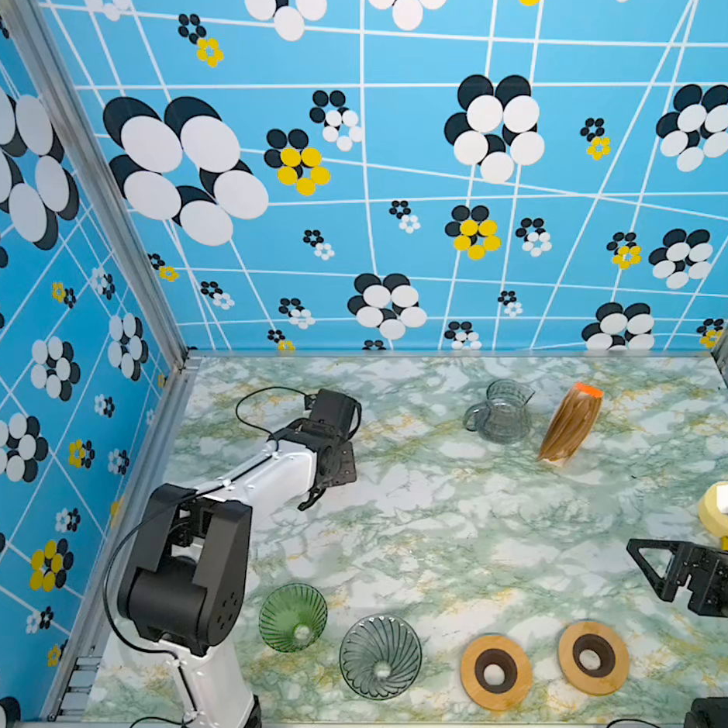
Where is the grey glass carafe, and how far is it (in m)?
(504, 417), 1.036 m
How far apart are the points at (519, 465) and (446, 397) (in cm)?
21.2
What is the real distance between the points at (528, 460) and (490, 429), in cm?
9.0
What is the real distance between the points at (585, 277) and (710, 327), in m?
0.313
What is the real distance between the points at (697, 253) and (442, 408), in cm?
56.7
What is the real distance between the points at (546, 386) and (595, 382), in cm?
10.4
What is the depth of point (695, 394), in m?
1.158
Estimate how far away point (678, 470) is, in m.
1.044
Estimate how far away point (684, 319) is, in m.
1.205
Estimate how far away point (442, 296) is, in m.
1.170
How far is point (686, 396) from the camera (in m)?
1.157
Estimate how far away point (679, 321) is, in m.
1.209
